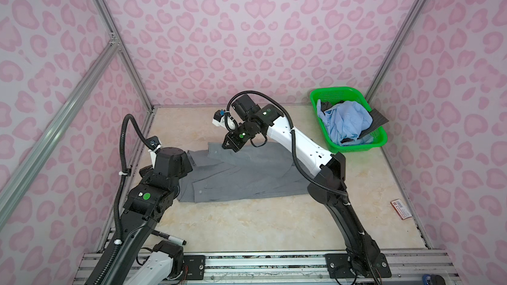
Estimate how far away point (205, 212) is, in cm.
86.9
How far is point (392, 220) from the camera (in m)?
0.84
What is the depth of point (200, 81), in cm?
114.9
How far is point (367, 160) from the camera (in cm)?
100.2
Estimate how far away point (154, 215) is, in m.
0.48
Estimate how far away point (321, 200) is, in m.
0.61
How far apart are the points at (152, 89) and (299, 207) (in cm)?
92.0
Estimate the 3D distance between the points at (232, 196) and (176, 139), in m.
0.40
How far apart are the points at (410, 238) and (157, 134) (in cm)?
113.5
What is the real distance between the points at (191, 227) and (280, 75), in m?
0.78
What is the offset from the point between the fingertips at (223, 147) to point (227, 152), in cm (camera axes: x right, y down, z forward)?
1.3, 2.4, 2.1
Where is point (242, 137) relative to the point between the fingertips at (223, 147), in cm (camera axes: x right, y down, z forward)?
7.3, -4.0, -9.4
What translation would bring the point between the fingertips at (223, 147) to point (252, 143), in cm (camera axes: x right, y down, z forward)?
10.8, -2.0, -7.5
